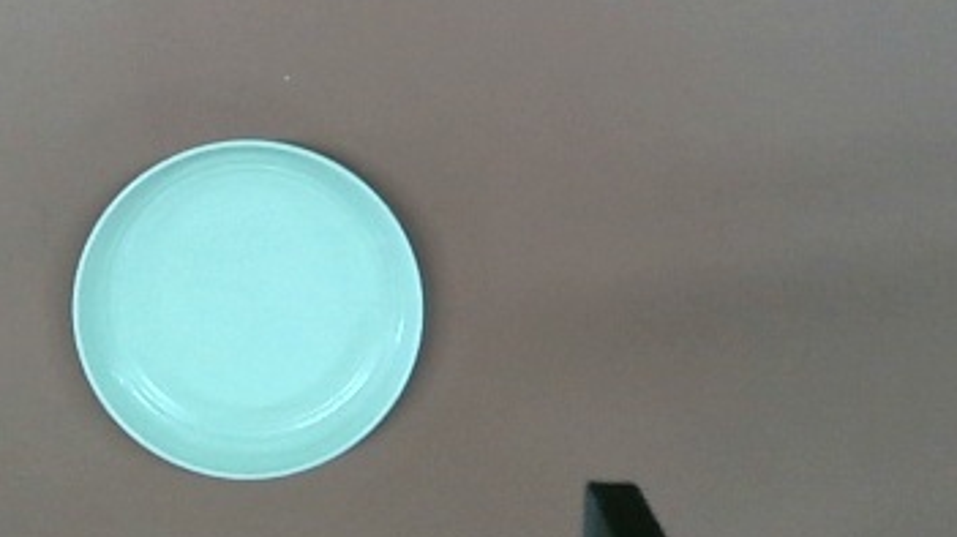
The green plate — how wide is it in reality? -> about 8 in
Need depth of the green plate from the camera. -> about 24 in
